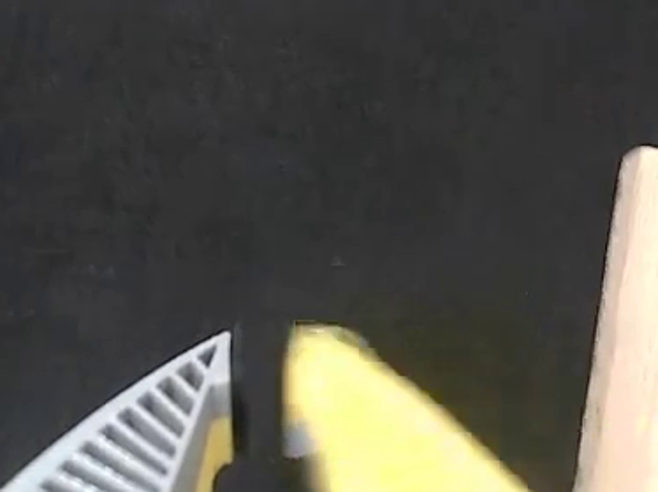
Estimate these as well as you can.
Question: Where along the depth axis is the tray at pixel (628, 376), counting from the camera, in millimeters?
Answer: Roughly 173 millimeters.

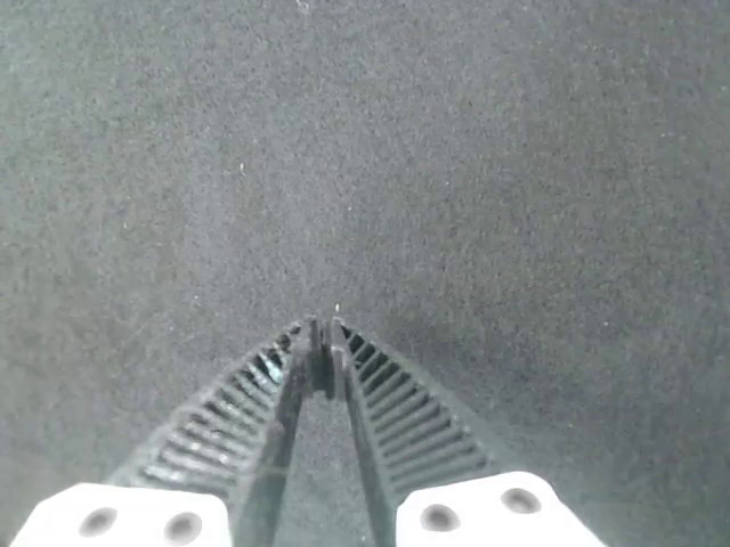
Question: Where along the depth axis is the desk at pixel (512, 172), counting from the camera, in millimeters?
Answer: Roughly 136 millimeters.

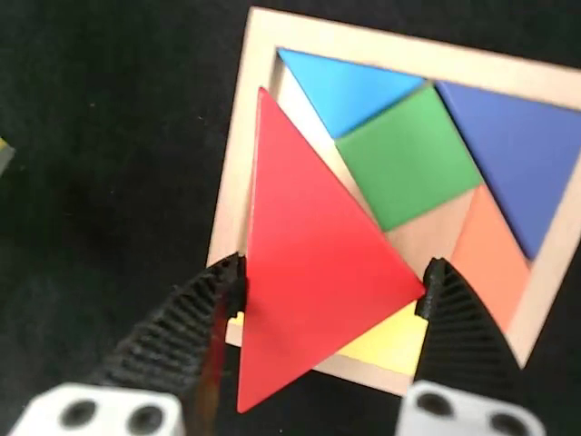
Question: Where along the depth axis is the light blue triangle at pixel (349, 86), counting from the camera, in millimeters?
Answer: Roughly 138 millimeters.

